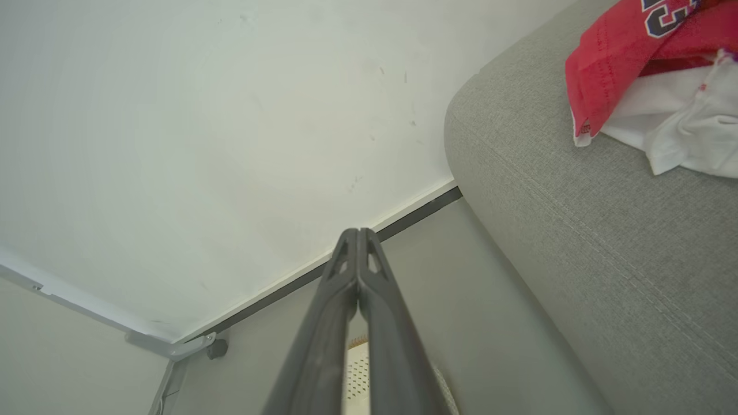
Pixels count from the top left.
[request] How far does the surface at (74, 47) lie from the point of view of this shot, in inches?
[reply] Looks like 17.5 inches.
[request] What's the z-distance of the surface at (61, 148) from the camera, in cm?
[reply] 54.9 centimetres.
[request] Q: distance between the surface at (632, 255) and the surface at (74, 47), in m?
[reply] Estimated: 0.781 metres.
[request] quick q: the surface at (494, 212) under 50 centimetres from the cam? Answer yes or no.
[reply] yes
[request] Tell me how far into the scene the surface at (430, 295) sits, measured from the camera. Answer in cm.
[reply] Around 61.1 centimetres.
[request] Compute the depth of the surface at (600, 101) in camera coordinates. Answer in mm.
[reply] The depth is 181 millimetres.
